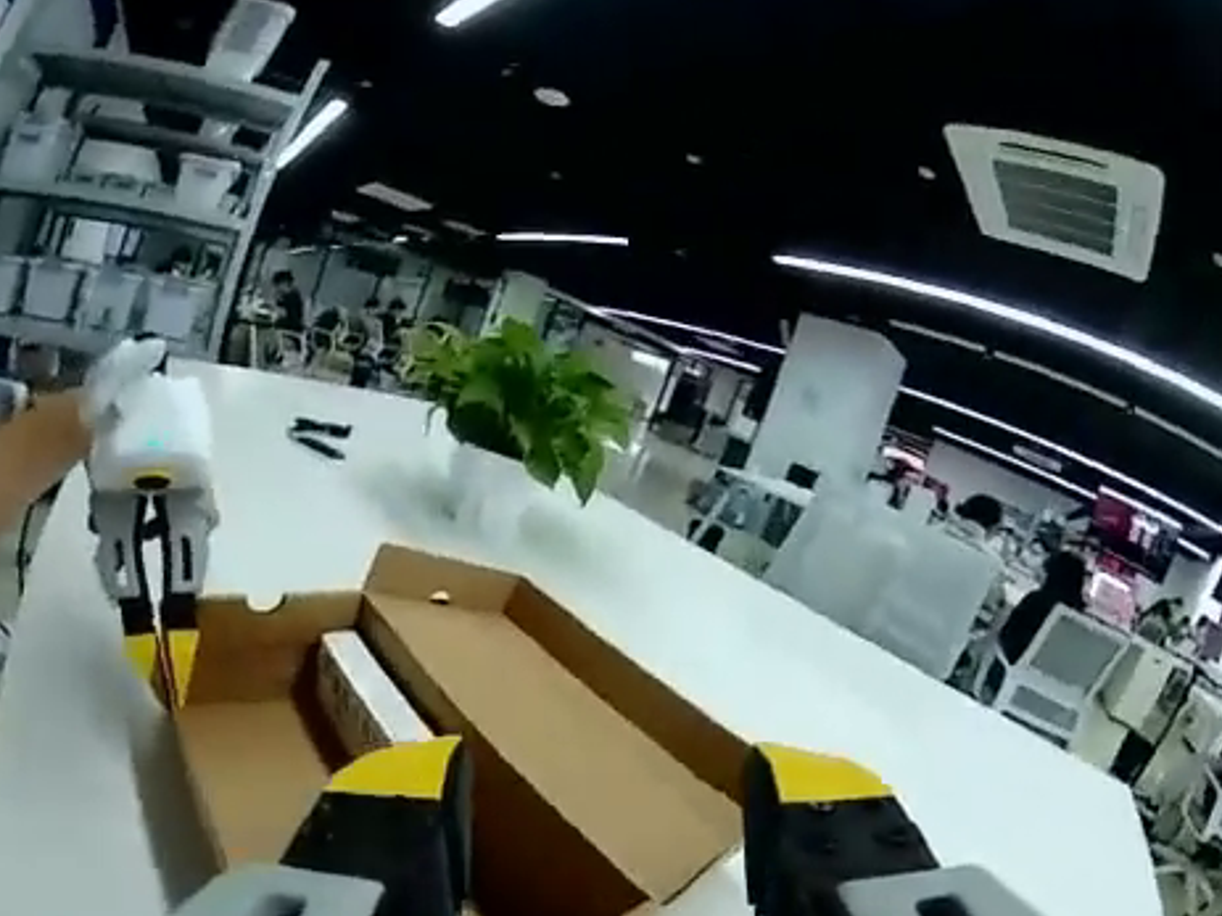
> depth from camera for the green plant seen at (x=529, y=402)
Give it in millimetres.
That's 809 millimetres.
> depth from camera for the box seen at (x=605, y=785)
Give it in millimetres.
That's 287 millimetres.
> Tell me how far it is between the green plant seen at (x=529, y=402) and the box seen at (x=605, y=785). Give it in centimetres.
It comes to 61.2 centimetres.
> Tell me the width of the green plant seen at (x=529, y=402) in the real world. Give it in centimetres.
It measures about 18.2 centimetres.
